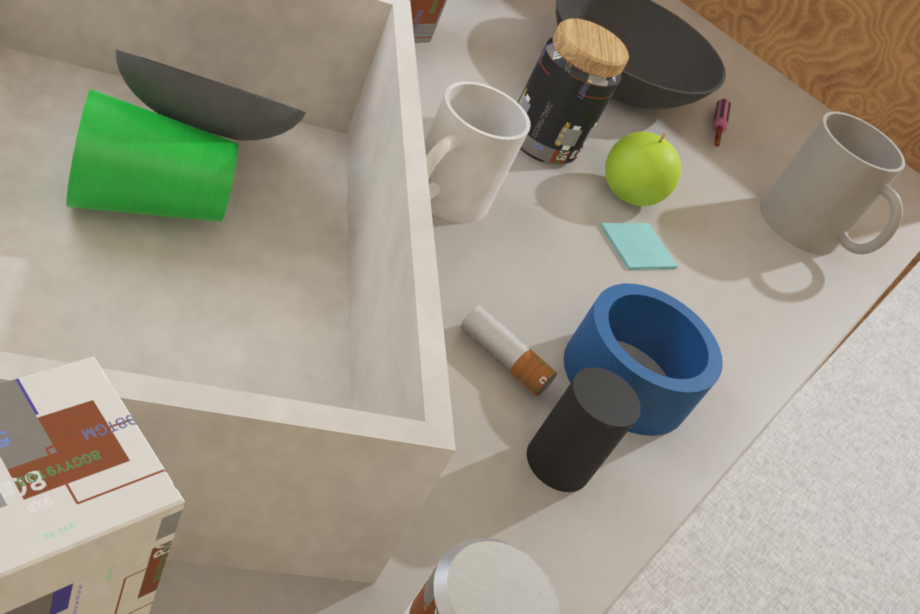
### Taking depth into account, what's the distance between the tile @ x=638, y=246 and the bowl @ x=205, y=101 in inches?
Straight line: 15.1 in.

### How much distance separates the camera from the bowl @ x=205, y=101 in inches?
Roughly 23.7 in.

### Determine the distance from the cylinder @ x=583, y=429 to the screwdriver @ x=721, y=118. Report lengths in inches.
It's about 21.7 in.

### Measure the straight-line distance from the point at x=683, y=106 to the point at x=348, y=287. Report lengths in inches.
About 20.7 in.

### Guess how far the tile @ x=638, y=246 is from the lens. Report lengths in inches.
32.6 in or so.

### Verify: the cylinder @ x=583, y=429 has smaller depth from the camera than the screwdriver @ x=721, y=118. (yes/no)
yes

